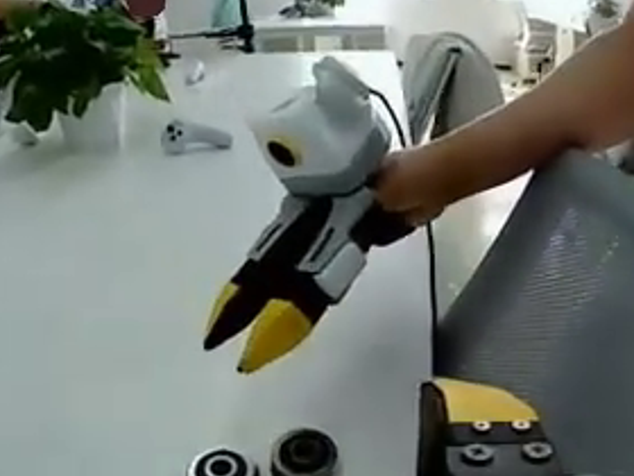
> quick check: pixel <447, 96> or pixel <546, 298> closer to cam?
pixel <546, 298>
> How far into the scene is pixel <91, 438>, counting from the camera, in centimetres?
29.3
> need distance pixel <302, 137> to pixel <322, 157>
[centimetres]
1.8
> Quick one: depth of pixel <322, 157>, in centimetres?
29.6
> I need to know if pixel <302, 137> is closer than 50cm to the camera. Yes or no?
yes
> How far away from the viewer does pixel <413, 422> sit, in centimetres?
32.6
